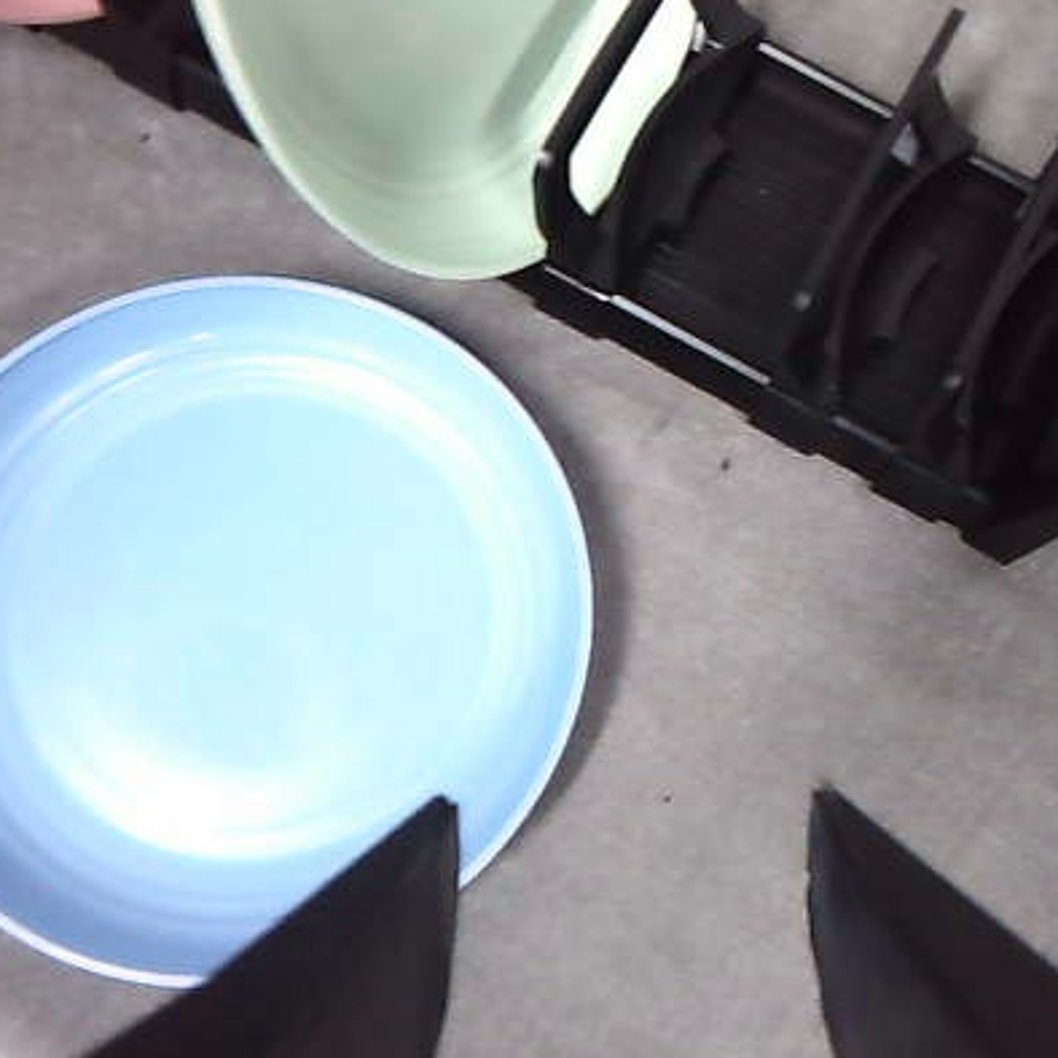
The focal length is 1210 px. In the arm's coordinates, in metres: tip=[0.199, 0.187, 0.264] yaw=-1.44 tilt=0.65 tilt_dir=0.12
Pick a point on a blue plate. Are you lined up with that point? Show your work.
Blue plate: at (221, 613)
Going straight down, the gripper lands at: (617, 871)
Gap right in the image ≈ -0.120 m
Gap up in the image ≈ 0.072 m
Image right, in the arm's axes = (cos(yaw), sin(yaw)) = (cos(-1.44), sin(-1.44)) = (0.130, -0.991)
Image up, in the arm's axes = (-sin(yaw), cos(yaw)) = (0.991, 0.130)
Move = gap right × image right + gap up × image up = -0.120 × (0.130, -0.991) + 0.072 × (0.991, 0.130) = (0.056, 0.128) m
New position = tip + move = (0.199, 0.187) + (0.056, 0.128) = (0.255, 0.315) m
Distance to move = √(0.056² + 0.128²) = 0.140 m
Lined up (within 0.02 m)? 0.140 ≥ 0.02, so no
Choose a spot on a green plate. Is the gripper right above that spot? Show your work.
Green plate: at (425, 65)
Going straight down, the gripper lands at: (617, 871)
Gap right in the image ≈ -0.059 m
Gap up in the image ≈ 0.219 m
Image right, in the arm's axes = (cos(yaw), sin(yaw)) = (cos(-1.44), sin(-1.44)) = (0.130, -0.991)
Image up, in the arm's axes = (-sin(yaw), cos(yaw)) = (0.991, 0.130)
Move = gap right × image right + gap up × image up = -0.059 × (0.130, -0.991) + 0.219 × (0.991, 0.130) = (0.209, 0.087) m
New position = tip + move = (0.199, 0.187) + (0.209, 0.087) = (0.408, 0.274) m
Distance to move = √(0.209² + 0.087²) = 0.226 m
Lined up (within 0.02 m)? 0.226 ≥ 0.02, so no
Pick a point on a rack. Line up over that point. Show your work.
Rack: at (906, 280)
Going straight down, the gripper lands at: (617, 871)
Gap right in the image ≈ 0.090 m
Gap up in the image ≈ 0.185 m
Image right, in the arm's axes = (cos(yaw), sin(yaw)) = (cos(-1.44), sin(-1.44)) = (0.130, -0.991)
Image up, in the arm's axes = (-sin(yaw), cos(yaw)) = (0.991, 0.130)
Move = gap right × image right + gap up × image up = 0.090 × (0.130, -0.991) + 0.185 × (0.991, 0.130) = (0.195, -0.065) m
New position = tip + move = (0.199, 0.187) + (0.195, -0.065) = (0.394, 0.122) m
Distance to move = √(0.195² + (-0.065)²) = 0.206 m
Lined up before moving (within 0.02 m)? 0.206 ≥ 0.02, so no
